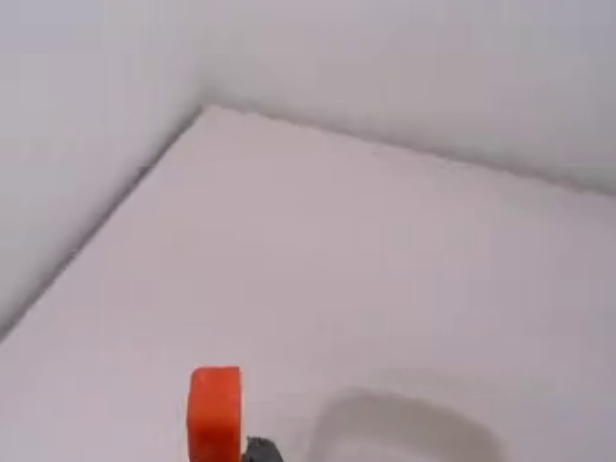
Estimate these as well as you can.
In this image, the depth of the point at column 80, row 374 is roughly 521mm.
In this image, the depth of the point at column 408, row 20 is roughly 888mm.
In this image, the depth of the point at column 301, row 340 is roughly 601mm.
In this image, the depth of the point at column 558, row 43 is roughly 866mm.
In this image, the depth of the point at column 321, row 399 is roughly 498mm.
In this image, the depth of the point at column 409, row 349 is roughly 616mm.
